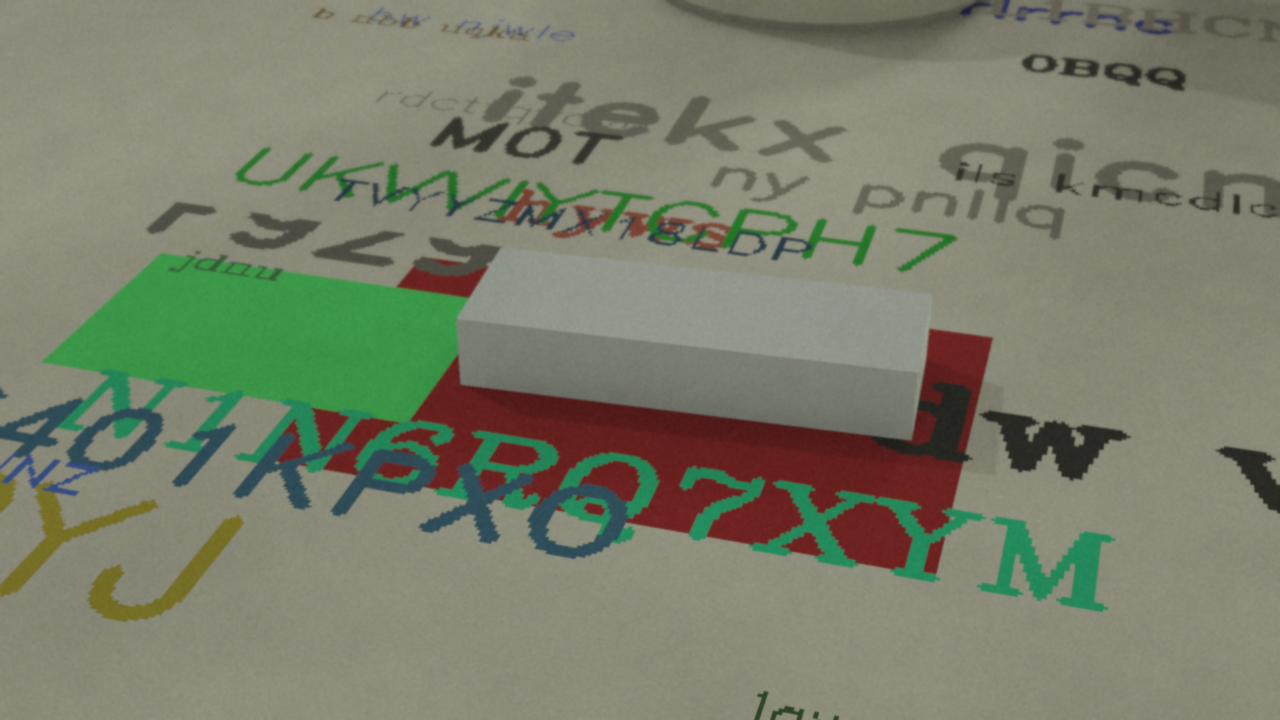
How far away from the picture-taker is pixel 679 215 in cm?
40.4

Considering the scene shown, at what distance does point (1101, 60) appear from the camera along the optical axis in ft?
1.579

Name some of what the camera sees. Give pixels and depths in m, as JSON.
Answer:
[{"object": "block", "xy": [698, 341], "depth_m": 0.328}]

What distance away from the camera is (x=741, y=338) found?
12.95 inches

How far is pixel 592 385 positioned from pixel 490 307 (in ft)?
0.081

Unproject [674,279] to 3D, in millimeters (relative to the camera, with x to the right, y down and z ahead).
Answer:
(7, -16, 348)

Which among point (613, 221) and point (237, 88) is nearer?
point (613, 221)

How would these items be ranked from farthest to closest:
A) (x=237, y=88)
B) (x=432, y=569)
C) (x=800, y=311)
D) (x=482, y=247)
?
(x=237, y=88) → (x=482, y=247) → (x=800, y=311) → (x=432, y=569)

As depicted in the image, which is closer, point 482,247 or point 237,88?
point 482,247

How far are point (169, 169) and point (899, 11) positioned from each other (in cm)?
20.5

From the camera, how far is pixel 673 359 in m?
0.329

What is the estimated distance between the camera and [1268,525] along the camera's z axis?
30.4cm

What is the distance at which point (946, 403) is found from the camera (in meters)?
0.337

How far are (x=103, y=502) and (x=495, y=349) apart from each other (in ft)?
0.251

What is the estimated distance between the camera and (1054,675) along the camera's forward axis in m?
0.272

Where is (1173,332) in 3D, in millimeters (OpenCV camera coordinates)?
(108, -6, 359)

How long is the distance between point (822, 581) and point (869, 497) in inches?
1.00

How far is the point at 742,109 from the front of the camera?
1.491ft
